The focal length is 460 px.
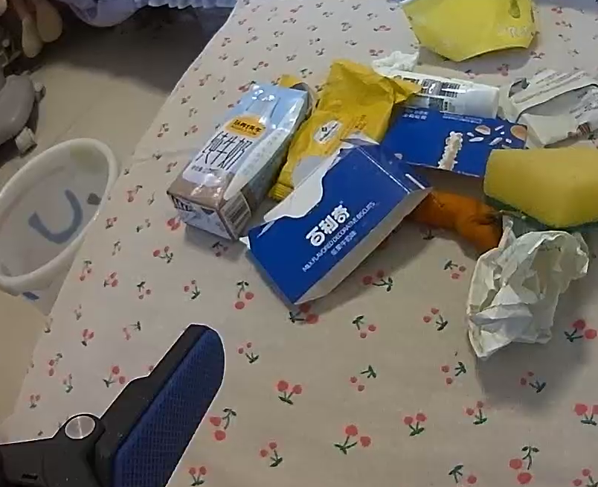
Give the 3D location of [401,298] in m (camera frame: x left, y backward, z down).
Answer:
(-0.056, -0.250, 0.031)

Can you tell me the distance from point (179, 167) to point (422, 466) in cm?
28.6

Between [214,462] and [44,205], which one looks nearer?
[214,462]

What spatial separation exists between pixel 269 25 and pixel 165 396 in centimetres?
49.0

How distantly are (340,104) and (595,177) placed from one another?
19.5 centimetres

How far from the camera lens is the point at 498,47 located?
0.334m

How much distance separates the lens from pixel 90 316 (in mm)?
302

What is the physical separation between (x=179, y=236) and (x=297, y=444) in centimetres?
16.9

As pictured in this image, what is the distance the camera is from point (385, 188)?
251 millimetres

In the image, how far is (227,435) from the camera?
22.7 cm

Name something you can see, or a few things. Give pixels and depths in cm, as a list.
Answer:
- sponge (568, 187): 18.5 cm
- blue box (340, 228): 25.3 cm
- bin (42, 214): 50.5 cm

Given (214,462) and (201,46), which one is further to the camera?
(201,46)

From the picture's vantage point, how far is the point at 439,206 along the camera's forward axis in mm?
259

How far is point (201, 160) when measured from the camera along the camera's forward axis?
0.304m

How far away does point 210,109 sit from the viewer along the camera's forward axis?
41.2cm

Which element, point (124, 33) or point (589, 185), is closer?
point (589, 185)

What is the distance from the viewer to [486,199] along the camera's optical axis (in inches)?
9.15

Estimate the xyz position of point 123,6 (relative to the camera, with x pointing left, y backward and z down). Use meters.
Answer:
(0.515, -1.069, -0.607)
